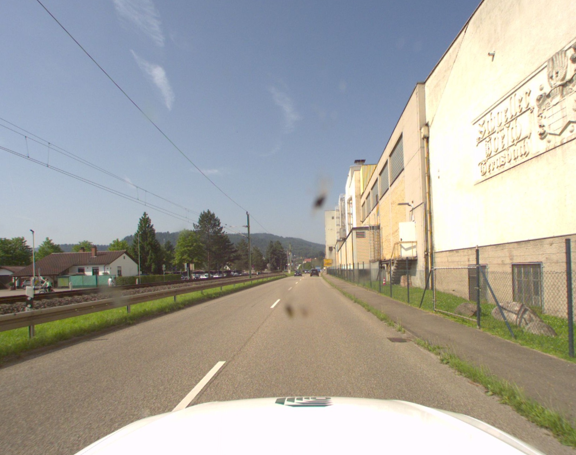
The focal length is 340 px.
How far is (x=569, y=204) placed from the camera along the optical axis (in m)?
9.07

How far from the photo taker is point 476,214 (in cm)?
1361

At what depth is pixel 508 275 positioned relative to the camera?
37.5 feet

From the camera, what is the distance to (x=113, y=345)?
282 inches

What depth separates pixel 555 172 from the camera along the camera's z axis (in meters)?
9.62

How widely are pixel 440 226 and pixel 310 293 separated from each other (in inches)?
375

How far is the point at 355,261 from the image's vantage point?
32038 millimetres

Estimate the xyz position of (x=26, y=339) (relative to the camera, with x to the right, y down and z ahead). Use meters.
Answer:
(-5.32, 2.26, 6.89)

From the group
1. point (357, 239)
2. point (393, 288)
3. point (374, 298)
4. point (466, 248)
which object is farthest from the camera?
point (357, 239)

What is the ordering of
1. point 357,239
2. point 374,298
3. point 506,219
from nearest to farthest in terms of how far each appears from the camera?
point 506,219, point 374,298, point 357,239

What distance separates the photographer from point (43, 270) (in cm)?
5308

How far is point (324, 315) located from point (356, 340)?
4.20 m

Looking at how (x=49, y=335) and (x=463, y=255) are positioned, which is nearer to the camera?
(x=49, y=335)

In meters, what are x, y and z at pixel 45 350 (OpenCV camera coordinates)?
(-4.78, 2.40, 6.64)

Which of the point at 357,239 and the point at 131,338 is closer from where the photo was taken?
the point at 131,338

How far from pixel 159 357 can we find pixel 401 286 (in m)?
17.4

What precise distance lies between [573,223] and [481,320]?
3523 mm

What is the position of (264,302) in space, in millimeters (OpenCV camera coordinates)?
(-1125, 3621, 16179)

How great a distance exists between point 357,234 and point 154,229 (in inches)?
1962

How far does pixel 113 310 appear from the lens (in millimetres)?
10403

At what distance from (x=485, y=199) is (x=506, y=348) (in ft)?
28.8

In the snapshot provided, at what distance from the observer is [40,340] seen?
22.6 ft

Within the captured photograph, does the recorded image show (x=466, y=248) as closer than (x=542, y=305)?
No
